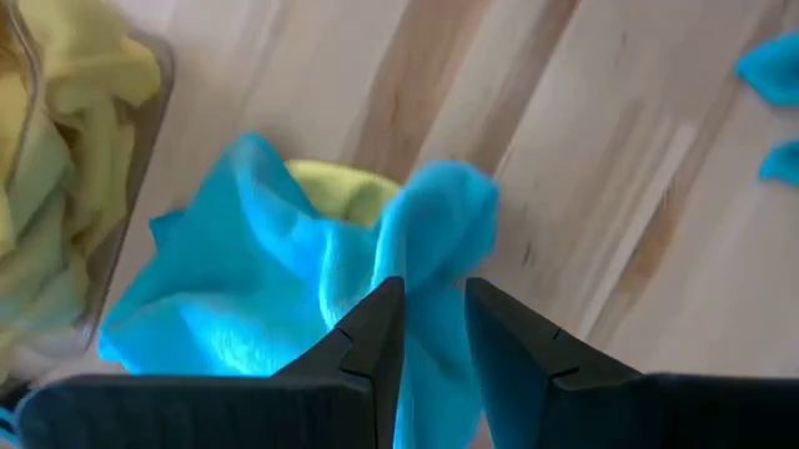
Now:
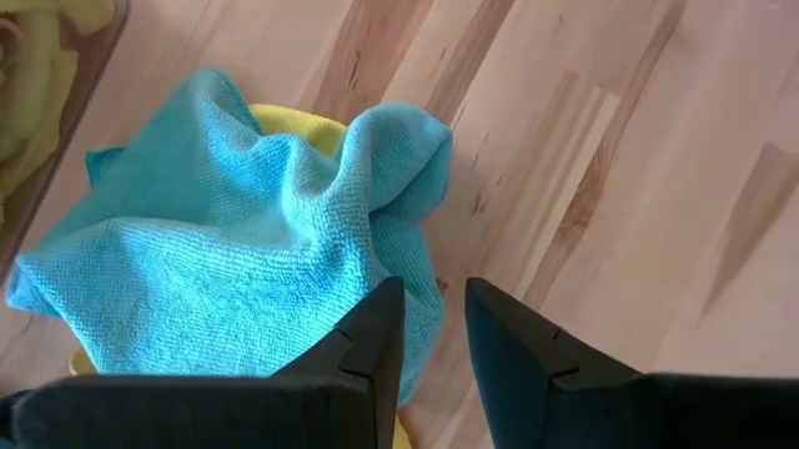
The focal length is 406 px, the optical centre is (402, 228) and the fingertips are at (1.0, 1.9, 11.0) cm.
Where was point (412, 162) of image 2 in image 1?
[453, 233]
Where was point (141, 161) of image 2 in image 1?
[196, 229]
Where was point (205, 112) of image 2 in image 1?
[247, 194]
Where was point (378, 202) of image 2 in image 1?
[417, 278]
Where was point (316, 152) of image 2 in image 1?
[354, 231]
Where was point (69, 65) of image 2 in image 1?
[126, 142]
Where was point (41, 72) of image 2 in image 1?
[104, 157]
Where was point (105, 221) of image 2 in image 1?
[168, 298]
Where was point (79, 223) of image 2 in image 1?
[149, 289]
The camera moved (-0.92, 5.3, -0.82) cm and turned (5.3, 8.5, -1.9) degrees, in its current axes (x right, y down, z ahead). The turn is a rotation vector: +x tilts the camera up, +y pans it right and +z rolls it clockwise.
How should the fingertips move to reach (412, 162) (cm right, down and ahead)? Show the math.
Same point in image 1: (453, 233)
Lens distortion: small
With the camera's turn undone = (453, 233) rotated by (-5.3, -8.5, 1.9) degrees = (392, 271)
Disparity in y = 271 - 162 = 109 px
Pixels from centre = 271 - 228 = 43 px
Depth = (focal length × move down - pixels from centre × move ahead) / disparity = (406 × 5.3 - 43 × (-0.82)) / 109 = (2151.8 - (-35.26)) / 109 = 2187.06 / 109 = 20.1 cm
Right of the camera = (x - centre x) × depth / focal length = (412 - 402) × 20.1 / 406 = 0.5 cm
Down from the camera = (y - centre y) × depth / focal length = (162 - 228) × 20.1 / 406 = -3.3 cm
From the fingertips = (right, down, depth) - fingertips = (0.5, -3.3, 20.1) - (1.0, 1.9, 11.0) = (-0.5, -5.2, 9.1) cm
Would closing now pinch that exact spot? no
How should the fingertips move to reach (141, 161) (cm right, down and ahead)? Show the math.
Same point in image 1: (196, 229)
Lens distortion: small
With the camera's turn undone = (196, 229) rotated by (-5.3, -8.5, 1.9) degrees = (112, 260)
Disparity in y = 260 - 161 = 99 px
Pixels from centre = 260 - 228 = 32 px
Depth = (focal length × move down - pixels from centre × move ahead) / disparity = (406 × 5.3 - 32 × (-0.82)) / 99 = (2151.8 - (-26.24)) / 99 = 2178.04 / 99 = 22.0 cm
Right of the camera ≈ -14.3 cm
Down from the camera ≈ -3.7 cm
From the fingertips = (right, down, depth) - fingertips = (-14.3, -3.7, 22.0) - (1.0, 1.9, 11.0) = (-15.3, -5.6, 11.0) cm
Would closing now pinch that exact spot? no
